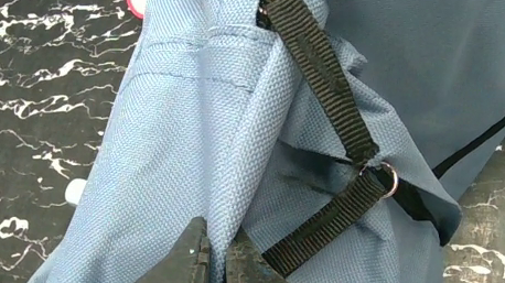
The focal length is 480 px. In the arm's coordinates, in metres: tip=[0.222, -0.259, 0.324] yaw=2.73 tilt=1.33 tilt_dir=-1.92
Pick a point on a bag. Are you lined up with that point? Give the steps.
Bag: pixel (251, 135)
Where the gripper would land if lowered vertically: (217, 229)
Gap right in the picture ≈ 0.017 m
Gap up in the picture ≈ 0.013 m
Picture right, in the arm's axes = (cos(yaw), sin(yaw)) = (cos(2.73), sin(2.73)) = (-0.916, 0.400)
Picture up, in the arm's axes = (-sin(yaw), cos(yaw)) = (-0.400, -0.916)
Move = gap right * picture right + gap up * picture up = 0.017 * (-0.916, 0.400) + 0.013 * (-0.400, -0.916) = (-0.021, -0.005) m
Target = tip + move = (0.222, -0.259) + (-0.021, -0.005) = (0.201, -0.264) m
Distance to move = sqrt((-0.021)^2 + (-0.005)^2) = 0.022 m
Lined up (within 0.02 m)? 0.022 >= 0.02, so no
